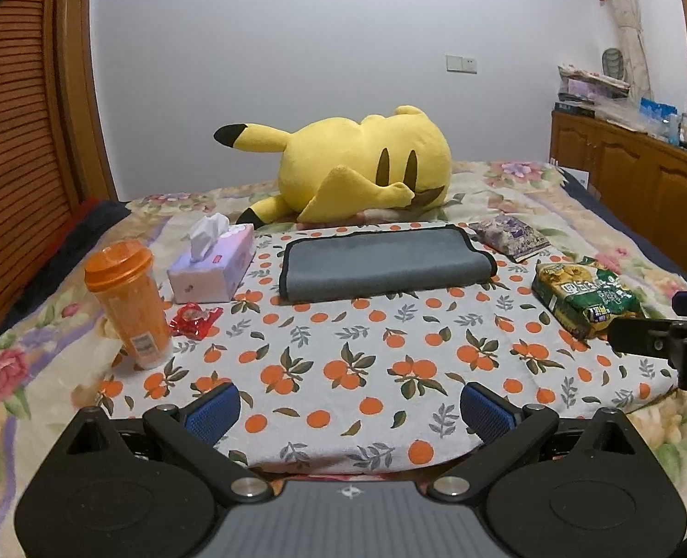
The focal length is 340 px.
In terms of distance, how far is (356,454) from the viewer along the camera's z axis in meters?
0.251

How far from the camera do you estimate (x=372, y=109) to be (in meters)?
1.631

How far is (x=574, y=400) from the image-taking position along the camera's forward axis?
270 mm

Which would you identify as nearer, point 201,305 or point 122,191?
point 201,305

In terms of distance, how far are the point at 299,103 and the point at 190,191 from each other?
77.4 cm

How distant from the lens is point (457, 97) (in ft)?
5.255

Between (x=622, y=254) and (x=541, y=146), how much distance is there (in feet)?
4.932

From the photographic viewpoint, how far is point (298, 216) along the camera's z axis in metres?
0.785

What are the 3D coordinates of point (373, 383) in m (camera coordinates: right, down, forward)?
(0.029, 0.101, 0.322)

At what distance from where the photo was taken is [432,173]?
70.4cm

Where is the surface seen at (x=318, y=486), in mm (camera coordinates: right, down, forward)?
(-5, 40, 58)

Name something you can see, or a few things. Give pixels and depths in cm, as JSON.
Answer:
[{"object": "orange bottle", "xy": [127, 303], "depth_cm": 30.3}]

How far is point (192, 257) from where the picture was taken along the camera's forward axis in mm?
447

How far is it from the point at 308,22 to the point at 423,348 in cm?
172.5

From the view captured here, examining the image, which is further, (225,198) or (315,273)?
(225,198)

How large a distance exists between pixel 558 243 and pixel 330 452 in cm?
61.2

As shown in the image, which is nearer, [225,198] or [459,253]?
[459,253]

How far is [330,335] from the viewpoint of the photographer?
15.41 inches
